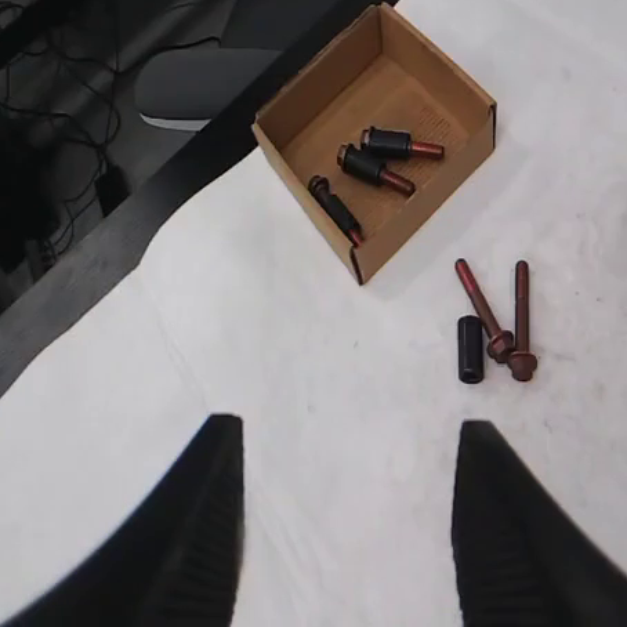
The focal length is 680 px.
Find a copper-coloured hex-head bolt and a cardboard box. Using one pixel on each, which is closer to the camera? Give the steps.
Copper-coloured hex-head bolt: at (522, 361), depth ≈ 42.2 cm
Cardboard box: at (380, 75), depth ≈ 58.7 cm
Comparison: 42.2 < 58.7
Closer to the camera: copper-coloured hex-head bolt
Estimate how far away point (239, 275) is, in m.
0.528
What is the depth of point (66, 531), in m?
0.456
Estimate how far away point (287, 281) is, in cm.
51.3
